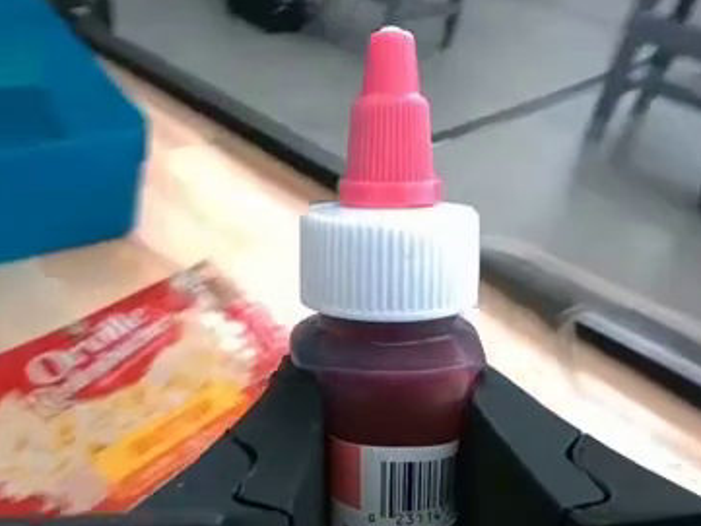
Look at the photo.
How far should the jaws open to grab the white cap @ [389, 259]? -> 0.015 meters, roughly.
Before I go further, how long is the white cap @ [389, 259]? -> Somewhere around 0.025 meters.
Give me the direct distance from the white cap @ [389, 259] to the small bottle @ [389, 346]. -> Around 0.012 meters.
